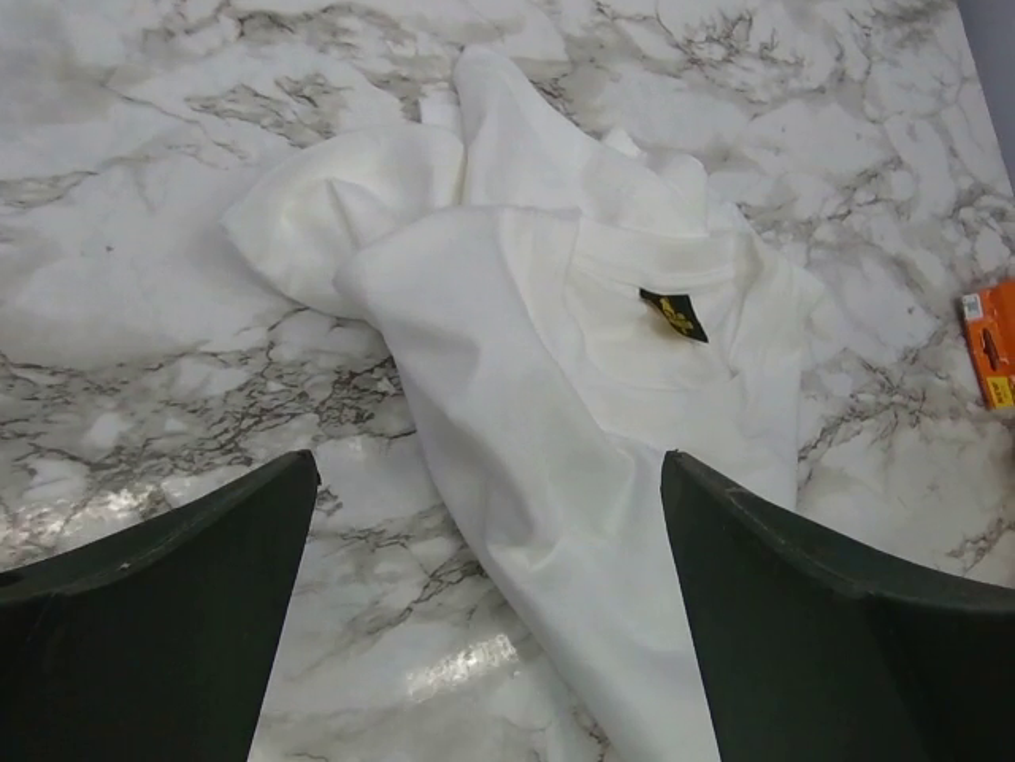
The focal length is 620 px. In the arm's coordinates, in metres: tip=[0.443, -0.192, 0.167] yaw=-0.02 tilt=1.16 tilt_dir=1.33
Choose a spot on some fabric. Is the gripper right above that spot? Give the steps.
Fabric: pixel (498, 250)
Spot straight below the gripper: (352, 499)
Offset right in the picture ~ 0.048 m
Offset up in the picture ~ 0.109 m
Picture right, in the arm's axes = (cos(yaw), sin(yaw)) = (cos(-0.02), sin(-0.02)) = (1.000, -0.020)
Picture up, in the arm's axes = (-sin(yaw), cos(yaw)) = (0.020, 1.000)
Move = offset right * picture right + offset up * picture up = 0.048 * (1.000, -0.020) + 0.109 * (0.020, 1.000) = (0.050, 0.108) m
Target = tip + move = (0.443, -0.192) + (0.050, 0.108) = (0.493, -0.084) m
Length of the move = sqrt(0.050**2 + 0.108**2) = 0.119 m
Lined up (within 0.02 m)? 0.119 >= 0.02, so no
